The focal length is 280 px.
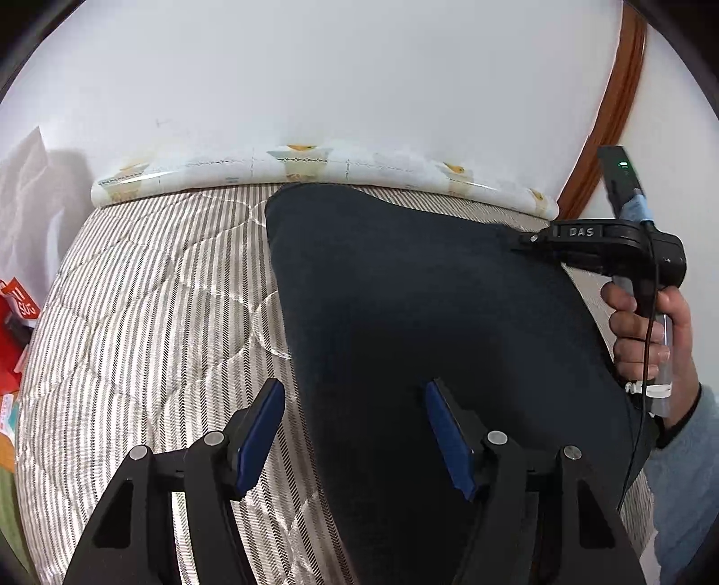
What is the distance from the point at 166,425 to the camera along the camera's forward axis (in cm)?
13.9

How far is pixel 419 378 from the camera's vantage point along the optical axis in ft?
0.41

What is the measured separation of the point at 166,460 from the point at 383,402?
89mm

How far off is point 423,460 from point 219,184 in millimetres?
386

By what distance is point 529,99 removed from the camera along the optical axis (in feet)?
1.12

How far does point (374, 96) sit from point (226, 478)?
0.45 meters

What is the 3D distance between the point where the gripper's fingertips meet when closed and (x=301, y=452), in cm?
6.2

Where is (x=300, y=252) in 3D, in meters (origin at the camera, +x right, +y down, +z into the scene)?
(-0.034, -0.037, 0.181)

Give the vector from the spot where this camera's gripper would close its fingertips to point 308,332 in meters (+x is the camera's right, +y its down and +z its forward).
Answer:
(-0.022, -0.022, 0.011)

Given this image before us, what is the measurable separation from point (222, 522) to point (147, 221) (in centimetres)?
34.9

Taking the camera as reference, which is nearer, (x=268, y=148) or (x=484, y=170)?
(x=268, y=148)

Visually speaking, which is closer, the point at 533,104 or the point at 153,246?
the point at 153,246

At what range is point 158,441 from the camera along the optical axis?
0.13 meters

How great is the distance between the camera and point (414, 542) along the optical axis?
0.258 feet

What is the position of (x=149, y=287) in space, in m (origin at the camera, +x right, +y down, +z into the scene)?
(-0.181, -0.018, 0.203)

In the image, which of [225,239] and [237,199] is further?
[237,199]

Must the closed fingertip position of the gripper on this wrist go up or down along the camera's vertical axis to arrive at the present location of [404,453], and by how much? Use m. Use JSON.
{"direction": "down", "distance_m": 0.025}

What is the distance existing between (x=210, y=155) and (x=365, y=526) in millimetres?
448

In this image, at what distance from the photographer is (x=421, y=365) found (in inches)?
5.09

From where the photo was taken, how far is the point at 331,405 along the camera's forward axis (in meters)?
0.12

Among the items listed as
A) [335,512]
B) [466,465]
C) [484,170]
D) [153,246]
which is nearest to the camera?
[466,465]

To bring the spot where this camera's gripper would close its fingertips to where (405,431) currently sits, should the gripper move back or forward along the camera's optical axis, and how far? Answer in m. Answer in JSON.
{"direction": "back", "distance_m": 0.022}

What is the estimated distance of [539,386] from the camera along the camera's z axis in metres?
0.13

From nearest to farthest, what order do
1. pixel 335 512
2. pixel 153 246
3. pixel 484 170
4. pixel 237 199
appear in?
pixel 335 512 < pixel 153 246 < pixel 237 199 < pixel 484 170

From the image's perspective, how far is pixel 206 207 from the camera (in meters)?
0.29

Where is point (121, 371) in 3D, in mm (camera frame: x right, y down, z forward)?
(-170, 46, 150)

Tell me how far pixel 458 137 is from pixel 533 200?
219 millimetres
